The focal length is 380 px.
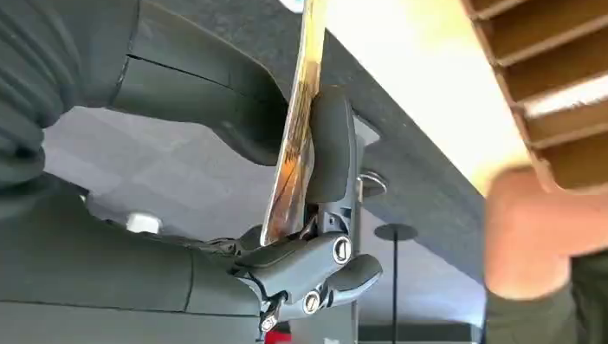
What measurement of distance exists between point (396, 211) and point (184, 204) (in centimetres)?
123.7

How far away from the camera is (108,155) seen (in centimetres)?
183.8

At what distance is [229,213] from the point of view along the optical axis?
229.9 centimetres

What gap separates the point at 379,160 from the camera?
1.679 meters

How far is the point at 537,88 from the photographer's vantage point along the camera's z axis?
7.45 inches

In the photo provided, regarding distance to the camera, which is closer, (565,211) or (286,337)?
(565,211)

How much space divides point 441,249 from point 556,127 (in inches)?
97.09

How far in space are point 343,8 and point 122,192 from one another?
219.2cm

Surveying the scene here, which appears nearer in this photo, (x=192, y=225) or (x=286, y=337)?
(x=286, y=337)

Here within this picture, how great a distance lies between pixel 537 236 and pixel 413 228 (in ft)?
6.221

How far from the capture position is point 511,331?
49.3 centimetres

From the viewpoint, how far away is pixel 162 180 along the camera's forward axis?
2.019 meters

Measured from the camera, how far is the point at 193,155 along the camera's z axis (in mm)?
1792

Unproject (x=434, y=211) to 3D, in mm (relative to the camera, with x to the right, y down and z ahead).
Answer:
(711, 218, 2046)

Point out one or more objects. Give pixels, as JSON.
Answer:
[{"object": "card", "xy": [297, 106]}]

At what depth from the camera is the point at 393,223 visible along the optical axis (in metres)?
2.211

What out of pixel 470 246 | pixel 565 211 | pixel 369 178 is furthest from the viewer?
pixel 470 246

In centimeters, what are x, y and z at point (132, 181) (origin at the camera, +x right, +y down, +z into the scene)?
(-93.5, 5.2, 203.9)
